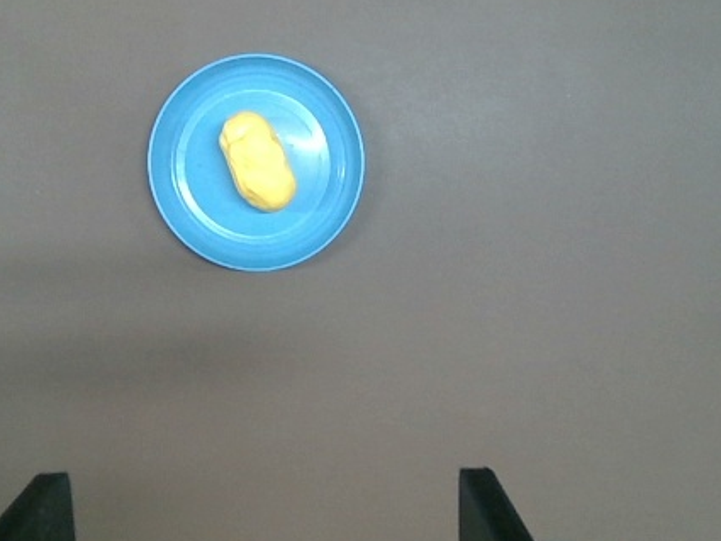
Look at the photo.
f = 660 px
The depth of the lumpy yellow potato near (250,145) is 0.566 meters.
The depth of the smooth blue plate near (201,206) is 0.618 meters.
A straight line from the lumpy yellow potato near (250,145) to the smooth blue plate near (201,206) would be 0.088 meters long.
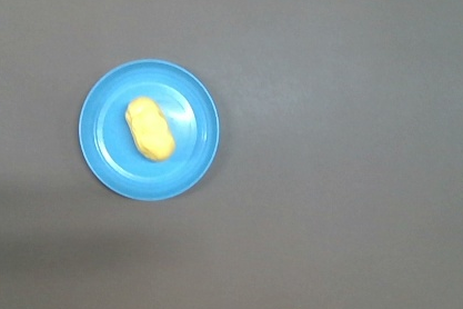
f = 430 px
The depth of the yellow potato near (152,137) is 0.573 meters.
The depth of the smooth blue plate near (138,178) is 0.621 meters.
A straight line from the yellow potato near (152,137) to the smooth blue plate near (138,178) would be 0.078 meters long.
